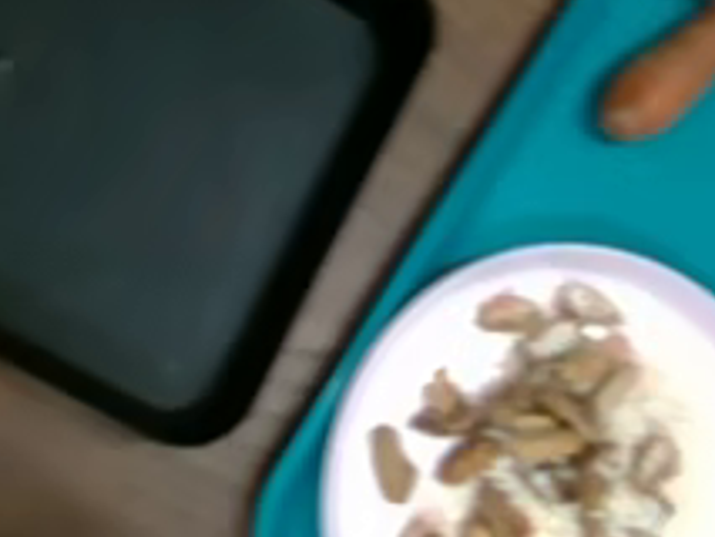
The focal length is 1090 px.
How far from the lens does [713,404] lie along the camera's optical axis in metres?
0.429

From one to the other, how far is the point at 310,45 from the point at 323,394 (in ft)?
0.422

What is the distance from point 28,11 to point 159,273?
10.6 centimetres

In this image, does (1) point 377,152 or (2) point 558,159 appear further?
(2) point 558,159

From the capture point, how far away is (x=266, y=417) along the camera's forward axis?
39.2cm

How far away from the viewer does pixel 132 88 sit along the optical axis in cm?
38.6

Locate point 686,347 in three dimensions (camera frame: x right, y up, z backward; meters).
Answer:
(0.121, -0.029, -0.427)

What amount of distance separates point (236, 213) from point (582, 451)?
0.493ft

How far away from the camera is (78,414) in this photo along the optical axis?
0.375 m

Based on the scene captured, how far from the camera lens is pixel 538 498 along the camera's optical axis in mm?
403

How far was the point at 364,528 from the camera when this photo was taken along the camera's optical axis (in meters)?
0.394

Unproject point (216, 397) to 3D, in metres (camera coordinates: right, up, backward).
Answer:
(-0.051, -0.045, -0.387)

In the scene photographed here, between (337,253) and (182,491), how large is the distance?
101 mm

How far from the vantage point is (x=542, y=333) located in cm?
41.5

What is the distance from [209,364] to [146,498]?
0.051 meters

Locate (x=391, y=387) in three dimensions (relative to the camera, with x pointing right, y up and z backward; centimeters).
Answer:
(1.1, -4.2, -40.1)

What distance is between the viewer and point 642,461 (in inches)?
16.27

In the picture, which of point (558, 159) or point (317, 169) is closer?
point (317, 169)

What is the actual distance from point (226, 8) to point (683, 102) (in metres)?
0.175

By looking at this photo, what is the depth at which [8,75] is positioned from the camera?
375mm
